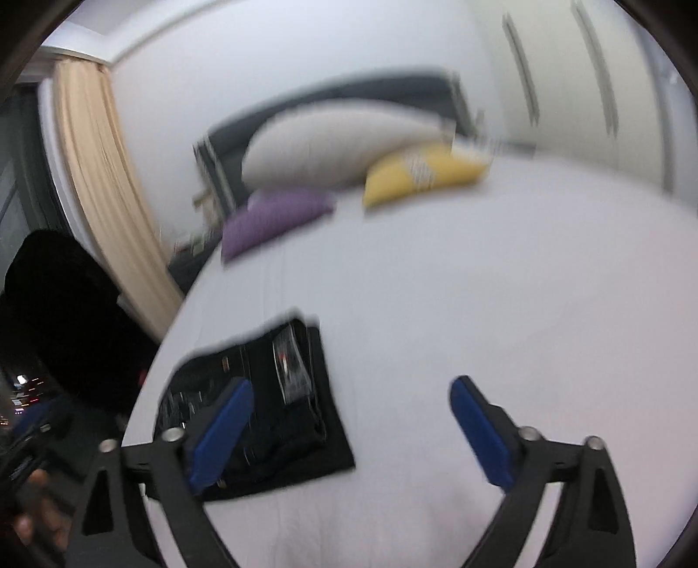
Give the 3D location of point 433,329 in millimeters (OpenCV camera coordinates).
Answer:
(111, 35, 333)

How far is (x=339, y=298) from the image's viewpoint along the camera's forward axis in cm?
45.7

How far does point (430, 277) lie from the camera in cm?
42.6

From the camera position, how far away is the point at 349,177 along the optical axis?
3.882ft

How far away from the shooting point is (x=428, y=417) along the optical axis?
23.8 centimetres

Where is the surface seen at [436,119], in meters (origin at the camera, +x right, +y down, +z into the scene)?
(0.752, -1.548, 1.789)

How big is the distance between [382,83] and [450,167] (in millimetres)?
1491

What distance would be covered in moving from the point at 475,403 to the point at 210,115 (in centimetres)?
225.0

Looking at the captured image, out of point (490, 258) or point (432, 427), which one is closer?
point (432, 427)

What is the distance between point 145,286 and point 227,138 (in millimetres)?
1155

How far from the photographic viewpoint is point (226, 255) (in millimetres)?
845

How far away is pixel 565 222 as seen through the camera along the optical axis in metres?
0.44

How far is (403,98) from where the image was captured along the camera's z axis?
1660 millimetres

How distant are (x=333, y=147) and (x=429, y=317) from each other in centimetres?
109.0

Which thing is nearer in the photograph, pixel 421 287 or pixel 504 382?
pixel 504 382

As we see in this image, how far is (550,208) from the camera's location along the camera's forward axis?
50.4cm

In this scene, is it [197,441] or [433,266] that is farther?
[433,266]

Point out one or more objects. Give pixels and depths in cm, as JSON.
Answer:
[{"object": "pants", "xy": [271, 414], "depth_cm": 24.2}]
